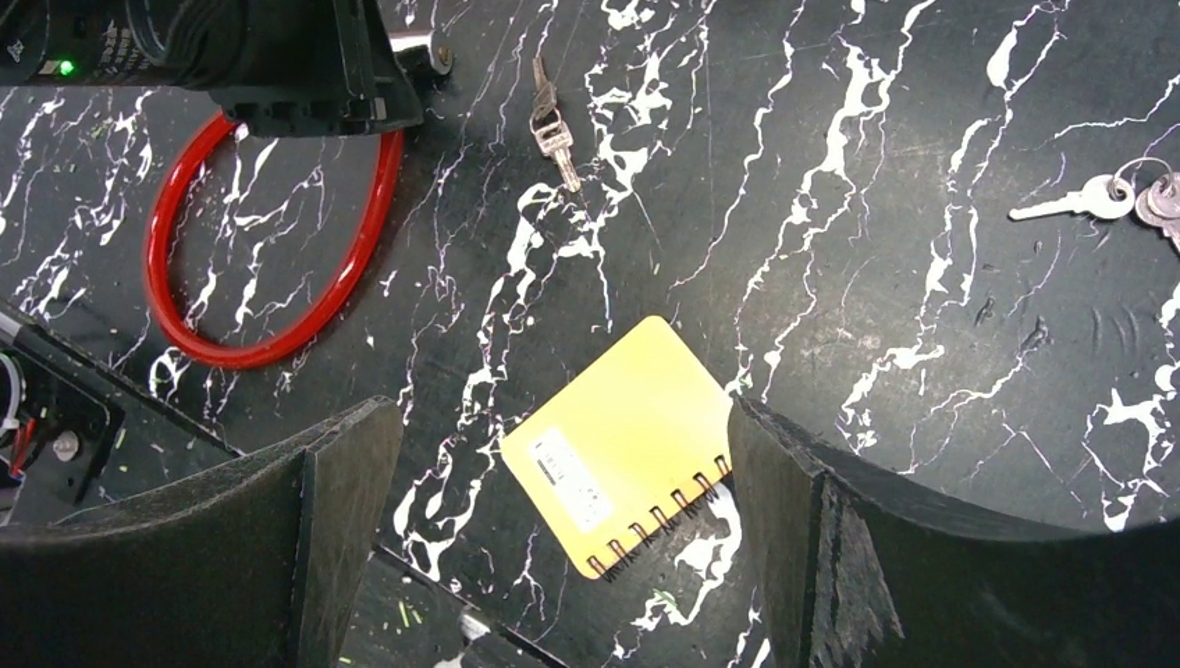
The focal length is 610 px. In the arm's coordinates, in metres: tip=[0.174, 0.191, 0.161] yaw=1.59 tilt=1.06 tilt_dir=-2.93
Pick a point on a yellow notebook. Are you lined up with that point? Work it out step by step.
Yellow notebook: at (632, 446)
Spot straight below the gripper: (666, 423)
Gap right in the picture ≈ -0.016 m
Gap up in the picture ≈ -0.010 m
Picture right, in the arm's axes = (cos(yaw), sin(yaw)) = (cos(1.59), sin(1.59)) = (-0.019, 1.000)
Picture up, in the arm's axes = (-sin(yaw), cos(yaw)) = (-1.000, -0.019)
Move = gap right × picture right + gap up × picture up = -0.016 × (-0.019, 1.000) + (-0.010) × (-1.000, -0.019) = (0.010, -0.016) m
New position = tip + move = (0.174, 0.191) + (0.010, -0.016) = (0.184, 0.175) m
Distance to move = √(0.010² + (-0.016)²) = 0.019 m
Lined up (within 0.02 m)? 0.019 < 0.02, so yes
